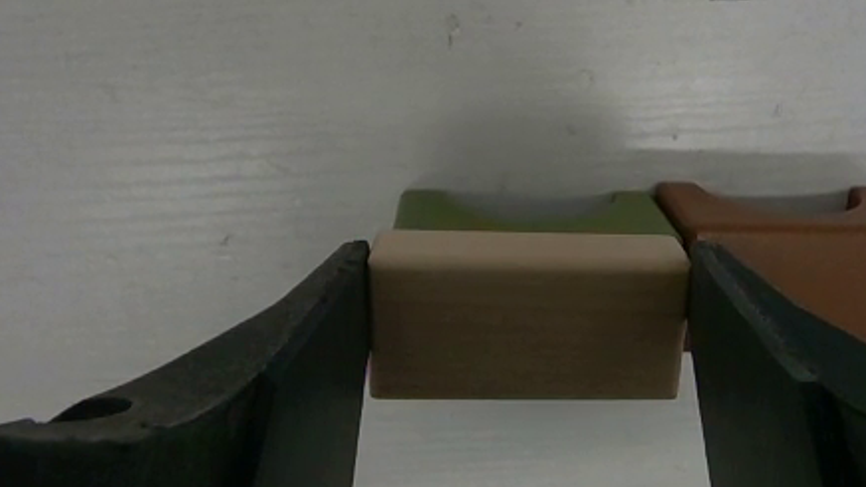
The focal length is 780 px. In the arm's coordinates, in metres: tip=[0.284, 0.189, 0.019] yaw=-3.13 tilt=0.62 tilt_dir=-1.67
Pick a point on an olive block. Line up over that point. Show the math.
Olive block: at (533, 207)
Spot straight below the gripper: (538, 245)
Error right in the image: about 0.001 m
Error up in the image: about -0.004 m
Image right, in the arm's axes = (cos(yaw), sin(yaw)) = (cos(-3.13), sin(-3.13)) = (-1.000, -0.012)
Image up, in the arm's axes = (-sin(yaw), cos(yaw)) = (0.012, -1.000)
Move = error right * image right + error up * image up = 0.001 * (-1.000, -0.012) + (-0.004) * (0.012, -1.000) = (-0.001, 0.004) m
Target = tip + move = (0.284, 0.189) + (-0.001, 0.004) = (0.283, 0.193) m
Distance to move = sqrt((-0.001)^2 + 0.004^2) = 0.004 m
Lined up to begin with (within 0.02 m)? 0.004 < 0.02, so yes
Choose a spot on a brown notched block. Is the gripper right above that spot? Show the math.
Brown notched block: at (819, 259)
Spot straight below the gripper: (538, 245)
Error right in the image: about 0.058 m
Error up in the image: about -0.007 m
Image right, in the arm's axes = (cos(yaw), sin(yaw)) = (cos(-3.13), sin(-3.13)) = (-1.000, -0.012)
Image up, in the arm's axes = (-sin(yaw), cos(yaw)) = (0.012, -1.000)
Move = error right * image right + error up * image up = 0.058 * (-1.000, -0.012) + (-0.007) * (0.012, -1.000) = (-0.058, 0.006) m
Target = tip + move = (0.284, 0.189) + (-0.058, 0.006) = (0.226, 0.195) m
Distance to move = sqrt((-0.058)^2 + 0.006^2) = 0.058 m
Lined up (within 0.02 m)? 0.058 >= 0.02, so no
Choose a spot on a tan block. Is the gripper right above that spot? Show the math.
Tan block: at (525, 321)
Spot straight below the gripper: (538, 245)
Error right in the image: about -0.003 m
Error up in the image: about -0.010 m
Image right, in the arm's axes = (cos(yaw), sin(yaw)) = (cos(-3.13), sin(-3.13)) = (-1.000, -0.012)
Image up, in the arm's axes = (-sin(yaw), cos(yaw)) = (0.012, -1.000)
Move = error right * image right + error up * image up = -0.003 * (-1.000, -0.012) + (-0.010) * (0.012, -1.000) = (0.003, 0.010) m
Target = tip + move = (0.284, 0.189) + (0.003, 0.010) = (0.287, 0.199) m
Distance to move = sqrt(0.003^2 + 0.010^2) = 0.010 m
Lined up (within 0.02 m)? 0.010 < 0.02, so yes
